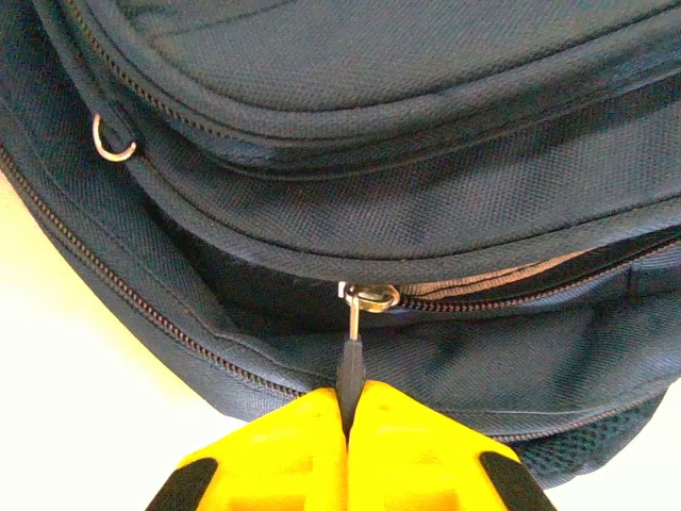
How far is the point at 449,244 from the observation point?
0.302 feet

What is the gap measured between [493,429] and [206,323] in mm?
89

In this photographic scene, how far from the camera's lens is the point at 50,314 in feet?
0.50

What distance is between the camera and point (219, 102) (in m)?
0.09

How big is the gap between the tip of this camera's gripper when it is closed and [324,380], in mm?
24

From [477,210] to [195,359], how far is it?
0.09 meters

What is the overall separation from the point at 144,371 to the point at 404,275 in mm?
119

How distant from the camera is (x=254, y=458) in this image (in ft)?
0.22

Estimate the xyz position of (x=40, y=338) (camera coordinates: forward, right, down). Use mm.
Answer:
(150, -109, 31)

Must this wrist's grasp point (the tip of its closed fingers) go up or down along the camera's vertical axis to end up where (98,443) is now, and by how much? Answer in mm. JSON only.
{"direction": "down", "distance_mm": 36}

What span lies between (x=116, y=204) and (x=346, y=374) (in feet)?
0.28

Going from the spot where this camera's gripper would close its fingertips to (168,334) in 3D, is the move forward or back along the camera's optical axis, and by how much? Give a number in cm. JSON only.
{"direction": "forward", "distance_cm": 3.2}

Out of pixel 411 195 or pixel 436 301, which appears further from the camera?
pixel 436 301

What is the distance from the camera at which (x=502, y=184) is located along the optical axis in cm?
9.1

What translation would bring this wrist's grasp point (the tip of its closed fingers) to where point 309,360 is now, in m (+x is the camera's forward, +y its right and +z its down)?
(0.027, -0.011, -0.004)

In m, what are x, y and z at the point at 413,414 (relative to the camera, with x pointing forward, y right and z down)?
(0.076, 0.013, 0.030)

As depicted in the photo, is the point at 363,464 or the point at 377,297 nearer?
the point at 363,464

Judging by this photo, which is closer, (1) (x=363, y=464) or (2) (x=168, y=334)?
(1) (x=363, y=464)

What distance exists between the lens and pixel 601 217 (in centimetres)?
8.7

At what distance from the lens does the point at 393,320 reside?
5.21 inches

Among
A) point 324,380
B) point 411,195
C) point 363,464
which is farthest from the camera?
point 324,380

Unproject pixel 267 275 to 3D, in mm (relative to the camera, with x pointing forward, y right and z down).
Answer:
(130, -23, 7)

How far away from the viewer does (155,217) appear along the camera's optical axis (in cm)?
13.0

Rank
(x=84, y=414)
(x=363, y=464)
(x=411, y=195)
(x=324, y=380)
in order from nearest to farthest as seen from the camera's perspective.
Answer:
(x=363, y=464) → (x=411, y=195) → (x=324, y=380) → (x=84, y=414)

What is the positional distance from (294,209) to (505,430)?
0.09m

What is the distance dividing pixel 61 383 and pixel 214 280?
0.07m

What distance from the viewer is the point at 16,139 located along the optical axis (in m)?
0.12
